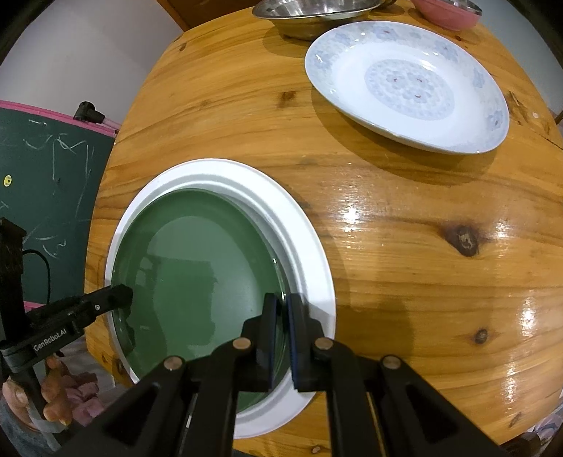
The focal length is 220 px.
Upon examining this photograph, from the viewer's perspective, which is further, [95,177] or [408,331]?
[95,177]

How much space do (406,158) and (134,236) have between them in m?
0.23

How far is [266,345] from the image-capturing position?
0.08 m

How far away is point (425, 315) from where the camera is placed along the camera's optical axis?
0.11 m

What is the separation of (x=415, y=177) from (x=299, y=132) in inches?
3.67

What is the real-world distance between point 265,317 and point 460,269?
5.02 inches

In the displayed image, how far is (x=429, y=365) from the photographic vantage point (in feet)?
0.33

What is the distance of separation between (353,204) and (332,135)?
5.8cm

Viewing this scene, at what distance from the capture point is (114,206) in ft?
0.73

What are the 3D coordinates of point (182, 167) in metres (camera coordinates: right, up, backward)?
(-0.082, 0.051, -0.166)

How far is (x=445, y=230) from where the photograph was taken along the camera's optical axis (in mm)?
118

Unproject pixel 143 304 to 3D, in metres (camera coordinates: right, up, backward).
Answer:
(-0.123, -0.065, -0.162)

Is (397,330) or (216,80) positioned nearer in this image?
(397,330)

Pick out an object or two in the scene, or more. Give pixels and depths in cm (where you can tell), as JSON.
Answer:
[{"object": "patterned white dish", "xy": [406, 83], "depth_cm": 13.9}, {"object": "pink bowl", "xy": [446, 11]}, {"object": "steel bowl", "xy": [311, 7]}]

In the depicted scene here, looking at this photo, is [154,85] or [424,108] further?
[154,85]

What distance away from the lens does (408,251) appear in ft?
0.41

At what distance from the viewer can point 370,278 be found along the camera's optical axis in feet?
0.42

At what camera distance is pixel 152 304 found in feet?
0.52
